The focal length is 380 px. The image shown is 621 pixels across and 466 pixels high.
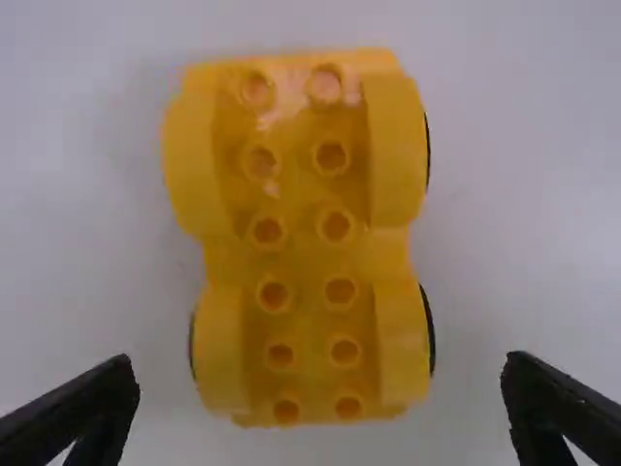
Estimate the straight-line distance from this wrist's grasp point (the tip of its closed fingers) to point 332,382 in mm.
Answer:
4

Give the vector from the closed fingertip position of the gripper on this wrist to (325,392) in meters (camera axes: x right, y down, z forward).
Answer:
(0.001, 0.005, 0.002)

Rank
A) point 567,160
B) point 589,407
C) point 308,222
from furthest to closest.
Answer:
point 567,160, point 308,222, point 589,407

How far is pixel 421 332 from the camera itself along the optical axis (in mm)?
87

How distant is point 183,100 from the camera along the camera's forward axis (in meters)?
0.079

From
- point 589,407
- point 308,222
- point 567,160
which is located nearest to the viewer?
point 589,407

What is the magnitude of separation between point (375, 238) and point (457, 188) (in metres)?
0.037

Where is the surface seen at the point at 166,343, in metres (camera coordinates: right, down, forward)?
(-0.050, 0.035, 0.122)

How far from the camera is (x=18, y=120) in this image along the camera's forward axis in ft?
0.350

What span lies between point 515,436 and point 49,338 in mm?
139

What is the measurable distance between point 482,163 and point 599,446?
0.242 feet

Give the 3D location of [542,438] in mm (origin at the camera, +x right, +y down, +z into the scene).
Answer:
(48, 44, 81)

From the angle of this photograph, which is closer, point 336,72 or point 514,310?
point 336,72

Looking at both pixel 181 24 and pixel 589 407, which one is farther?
pixel 181 24

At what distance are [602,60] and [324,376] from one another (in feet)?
0.377

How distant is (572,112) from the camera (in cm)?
10.8

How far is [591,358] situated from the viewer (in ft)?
0.412

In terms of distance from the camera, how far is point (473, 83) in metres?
0.106

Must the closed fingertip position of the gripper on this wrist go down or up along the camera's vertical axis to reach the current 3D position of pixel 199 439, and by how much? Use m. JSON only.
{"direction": "down", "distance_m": 0.036}

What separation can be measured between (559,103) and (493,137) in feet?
0.067

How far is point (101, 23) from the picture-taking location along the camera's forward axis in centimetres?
10.1

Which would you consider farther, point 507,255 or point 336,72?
point 507,255

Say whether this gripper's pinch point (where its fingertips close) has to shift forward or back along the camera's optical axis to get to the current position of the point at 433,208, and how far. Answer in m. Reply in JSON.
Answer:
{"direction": "forward", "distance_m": 0.019}

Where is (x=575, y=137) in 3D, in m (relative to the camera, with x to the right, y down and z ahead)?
(0.075, -0.029, 0.109)

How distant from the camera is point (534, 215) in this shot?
0.114 m

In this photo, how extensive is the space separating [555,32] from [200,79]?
96 millimetres

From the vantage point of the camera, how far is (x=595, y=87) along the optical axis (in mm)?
106
